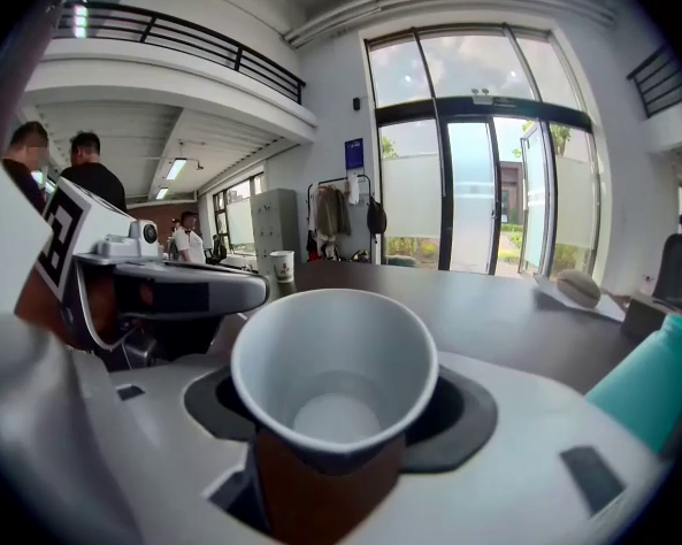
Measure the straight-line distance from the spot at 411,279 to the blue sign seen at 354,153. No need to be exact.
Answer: 2.5 meters
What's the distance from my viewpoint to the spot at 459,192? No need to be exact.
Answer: 2.0 meters
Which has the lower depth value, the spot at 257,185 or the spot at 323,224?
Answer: the spot at 323,224
